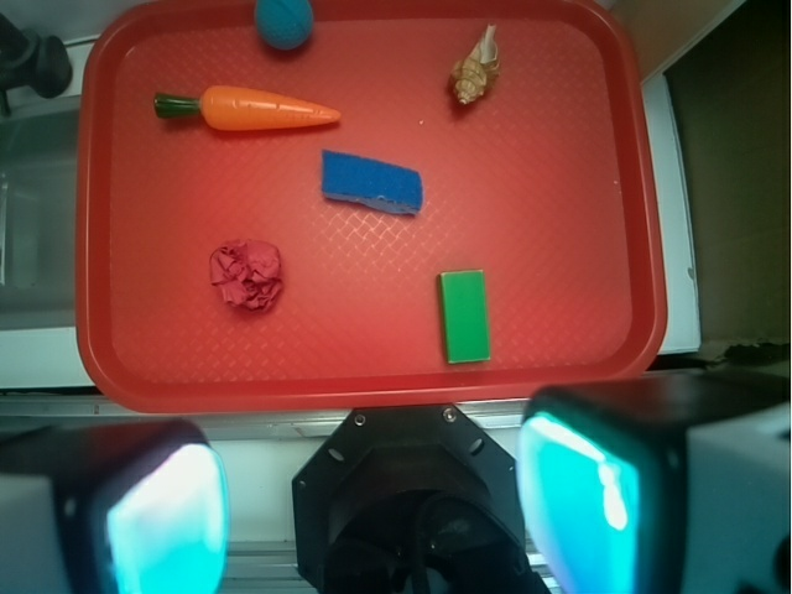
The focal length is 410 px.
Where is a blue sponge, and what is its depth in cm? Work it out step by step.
Position in the image: (370, 181)
Edges: (322, 172), (423, 196)
Size in pixels = √((423 - 322)² + (196 - 172)²) = 104 px
True size ≈ 6.9 cm
Distance from the camera = focal length × true size / size in pixels = 410 × 6.9 / 104 = 27.2 cm
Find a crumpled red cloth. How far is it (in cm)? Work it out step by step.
Position in the image: (246, 276)
Edges: (210, 275), (281, 275)
Size in pixels = 281 - 210 = 71 px
True size ≈ 4.4 cm
Distance from the camera = focal length × true size / size in pixels = 410 × 4.4 / 71 = 25.4 cm
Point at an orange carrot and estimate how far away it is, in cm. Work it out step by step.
Position in the image: (255, 109)
Edges: (154, 102), (339, 117)
Size in pixels = √((339 - 154)² + (117 - 102)²) = 186 px
True size ≈ 12.8 cm
Distance from the camera = focal length × true size / size in pixels = 410 × 12.8 / 186 = 28.2 cm
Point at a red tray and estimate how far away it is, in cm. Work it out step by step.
Position in the image: (124, 322)
Edges: (78, 206), (655, 206)
Size in pixels = 655 - 78 = 577 px
True size ≈ 38.8 cm
Distance from the camera = focal length × true size / size in pixels = 410 × 38.8 / 577 = 27.6 cm
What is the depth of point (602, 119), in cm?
28.1
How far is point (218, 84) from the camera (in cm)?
28.1
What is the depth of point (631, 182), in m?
0.27
